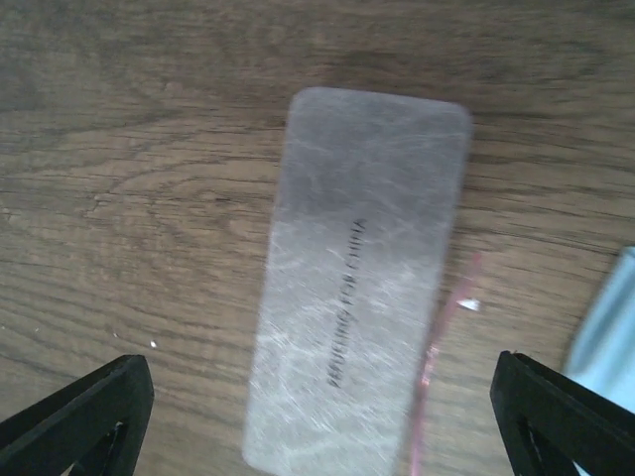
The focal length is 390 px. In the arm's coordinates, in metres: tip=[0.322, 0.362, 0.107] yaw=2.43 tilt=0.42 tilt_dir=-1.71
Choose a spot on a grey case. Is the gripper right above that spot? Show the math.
Grey case: at (357, 279)
Spot straight below the gripper: (355, 317)
Error right in the picture ≈ 0.001 m
Error up in the picture ≈ 0.016 m
Picture right, in the arm's axes = (cos(yaw), sin(yaw)) = (cos(2.43), sin(2.43)) = (-0.757, 0.653)
Picture up, in the arm's axes = (-sin(yaw), cos(yaw)) = (-0.653, -0.757)
Move = error right · picture right + error up · picture up = 0.001 · (-0.757, 0.653) + 0.016 · (-0.653, -0.757) = (-0.011, -0.011) m
Goal = tip + move = (0.322, 0.362) + (-0.011, -0.011) = (0.311, 0.351) m
Length of the move = √((-0.011)² + (-0.011)²) = 0.016 m
Lined up (within 0.02 m)? 0.016 < 0.02, so yes
